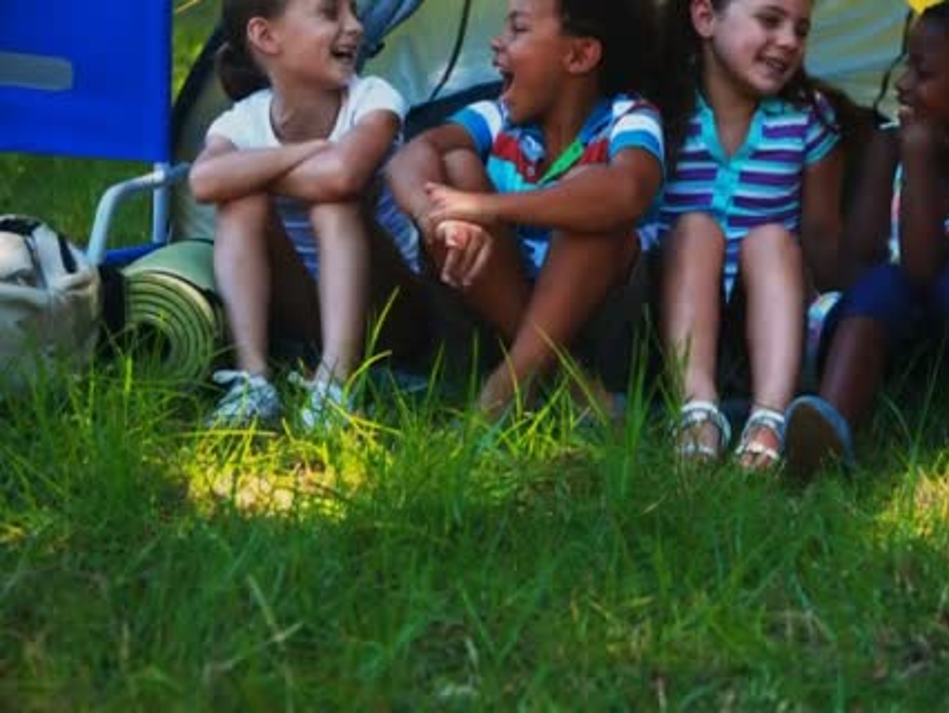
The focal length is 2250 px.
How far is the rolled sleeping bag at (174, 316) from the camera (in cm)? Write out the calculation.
Edges: (187, 239), (187, 377)
Physical span ≈ 25.4 cm
Span in pixels = 377 − 239 = 138 px
Depth = focal length × physical span ÷ span in pixels = 2250 × 25.4 ÷ 138 = 414.1 cm
